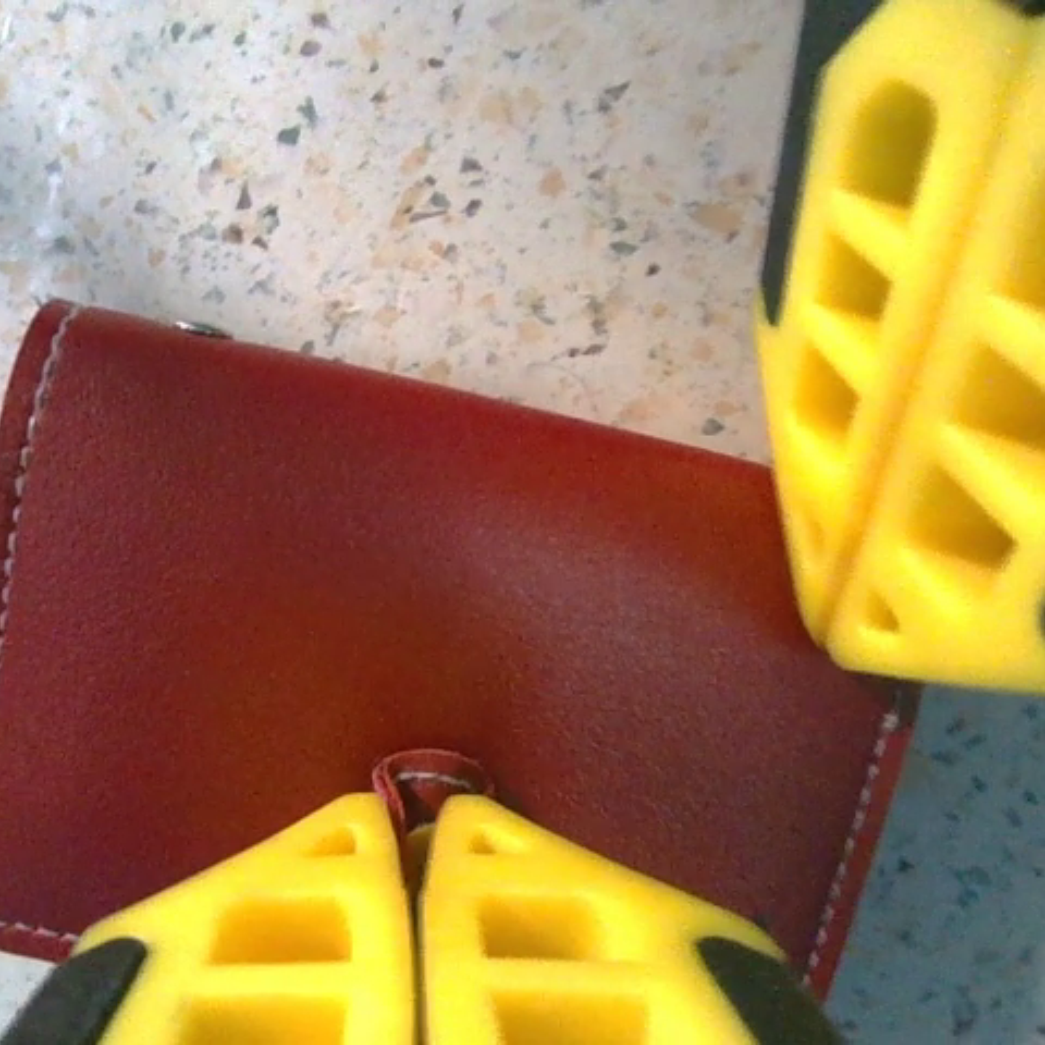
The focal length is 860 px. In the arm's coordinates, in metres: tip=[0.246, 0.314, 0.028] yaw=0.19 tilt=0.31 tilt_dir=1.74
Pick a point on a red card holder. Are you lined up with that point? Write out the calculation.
Red card holder: at (273, 567)
Where the gripper would land: (414, 773)
Offset right in the image: about -0.016 m
Offset up in the image: about 0.030 m
Image right, in the arm's axes = (cos(yaw), sin(yaw)) = (cos(0.19), sin(0.19)) = (0.982, 0.189)
Image up, in the arm's axes = (-sin(yaw), cos(yaw)) = (-0.189, 0.982)
Move = offset right * image right + offset up * image up = -0.016 * (0.982, 0.189) + 0.030 * (-0.189, 0.982) = (-0.021, 0.026) m
Goal = tip + move = (0.246, 0.314) + (-0.021, 0.026) = (0.225, 0.340) m
Length of the move = sqrt((-0.021)^2 + 0.026^2) = 0.033 m
Lined up (within 0.02 m)? 0.033 >= 0.02, so no
